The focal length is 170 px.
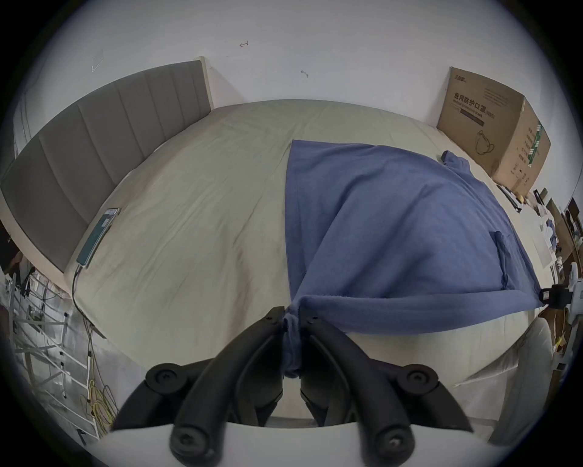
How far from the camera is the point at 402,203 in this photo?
0.700 feet

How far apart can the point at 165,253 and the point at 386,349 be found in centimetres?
28.9

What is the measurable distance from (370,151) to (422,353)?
0.361 metres

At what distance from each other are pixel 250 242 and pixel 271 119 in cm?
51.2

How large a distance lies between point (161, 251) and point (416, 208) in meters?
0.373

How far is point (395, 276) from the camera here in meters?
0.152

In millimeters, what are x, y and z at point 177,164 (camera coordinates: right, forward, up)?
(-298, 361, 182)

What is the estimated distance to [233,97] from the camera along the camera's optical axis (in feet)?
2.632

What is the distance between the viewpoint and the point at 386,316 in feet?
0.383

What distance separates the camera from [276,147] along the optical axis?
0.368m

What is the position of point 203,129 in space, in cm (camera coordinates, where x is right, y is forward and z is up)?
(-33.7, 52.6, 40.0)

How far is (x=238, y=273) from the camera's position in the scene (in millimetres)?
184

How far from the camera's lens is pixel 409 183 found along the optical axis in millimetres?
244

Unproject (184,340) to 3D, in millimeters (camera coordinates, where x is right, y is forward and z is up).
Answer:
(-110, 134, -109)

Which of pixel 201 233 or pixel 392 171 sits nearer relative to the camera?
pixel 201 233

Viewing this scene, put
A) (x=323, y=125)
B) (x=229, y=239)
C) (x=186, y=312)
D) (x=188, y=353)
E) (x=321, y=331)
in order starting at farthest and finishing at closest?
(x=323, y=125), (x=229, y=239), (x=186, y=312), (x=188, y=353), (x=321, y=331)

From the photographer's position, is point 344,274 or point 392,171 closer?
point 344,274

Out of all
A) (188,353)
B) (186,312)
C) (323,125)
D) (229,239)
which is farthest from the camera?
(323,125)

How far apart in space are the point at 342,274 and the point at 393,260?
0.062 meters

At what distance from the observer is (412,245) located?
0.170 m

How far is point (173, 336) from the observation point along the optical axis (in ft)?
0.442

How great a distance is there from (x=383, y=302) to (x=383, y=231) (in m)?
0.096

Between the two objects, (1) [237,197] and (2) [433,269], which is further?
(1) [237,197]
